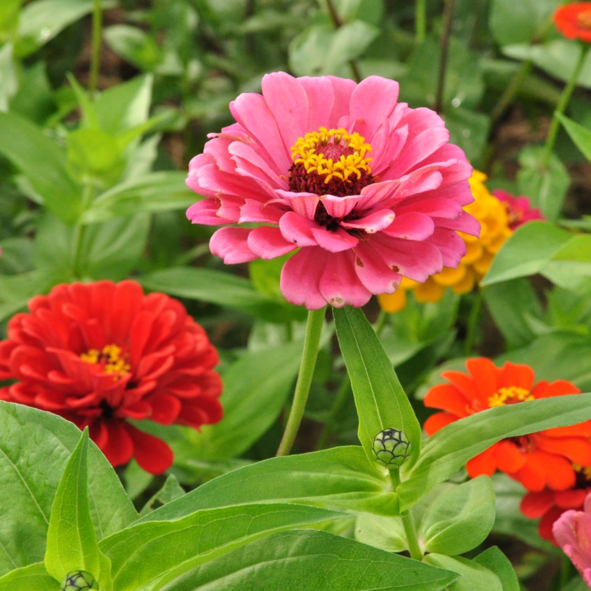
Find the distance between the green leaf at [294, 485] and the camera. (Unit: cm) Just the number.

35.0

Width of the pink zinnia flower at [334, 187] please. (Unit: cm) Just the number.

7.8

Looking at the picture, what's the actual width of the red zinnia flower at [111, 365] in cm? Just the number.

7.3

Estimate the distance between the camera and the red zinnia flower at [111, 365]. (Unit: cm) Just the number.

44.5

